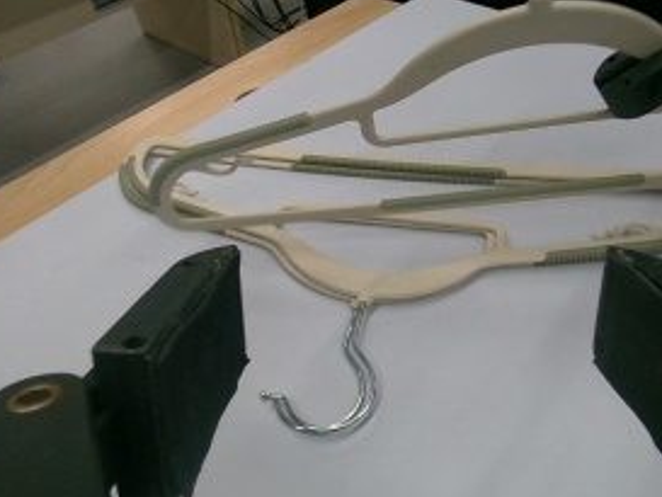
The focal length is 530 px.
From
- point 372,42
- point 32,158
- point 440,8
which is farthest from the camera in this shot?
point 32,158

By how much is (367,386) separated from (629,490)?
12.7 centimetres

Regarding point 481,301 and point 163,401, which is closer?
point 163,401

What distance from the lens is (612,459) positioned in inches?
9.08

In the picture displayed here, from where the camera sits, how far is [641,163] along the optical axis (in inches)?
14.22

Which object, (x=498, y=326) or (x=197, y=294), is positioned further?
(x=498, y=326)

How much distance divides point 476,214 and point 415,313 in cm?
9.2

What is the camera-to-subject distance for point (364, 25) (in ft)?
1.797

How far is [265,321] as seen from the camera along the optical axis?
307mm

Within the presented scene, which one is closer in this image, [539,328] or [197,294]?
[197,294]

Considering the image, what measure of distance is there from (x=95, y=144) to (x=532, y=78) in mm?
393

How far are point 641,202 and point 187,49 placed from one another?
182.3 cm

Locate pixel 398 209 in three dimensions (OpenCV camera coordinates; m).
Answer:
(0.046, -0.026, 0.354)

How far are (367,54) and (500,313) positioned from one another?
31.8 centimetres

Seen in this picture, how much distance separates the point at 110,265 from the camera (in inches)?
13.86

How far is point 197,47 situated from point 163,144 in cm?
155.6

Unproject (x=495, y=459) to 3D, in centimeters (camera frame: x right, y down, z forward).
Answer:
(7.6, 9.7, 23.8)

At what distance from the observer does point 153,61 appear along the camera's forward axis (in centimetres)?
185.1

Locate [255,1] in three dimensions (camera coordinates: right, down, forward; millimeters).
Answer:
(-243, -810, 1736)

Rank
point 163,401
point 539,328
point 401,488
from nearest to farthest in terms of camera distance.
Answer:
point 163,401 → point 401,488 → point 539,328

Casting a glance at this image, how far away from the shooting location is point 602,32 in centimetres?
20.9

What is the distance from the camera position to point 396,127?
42.2 cm

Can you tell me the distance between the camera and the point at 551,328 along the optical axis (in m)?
0.281
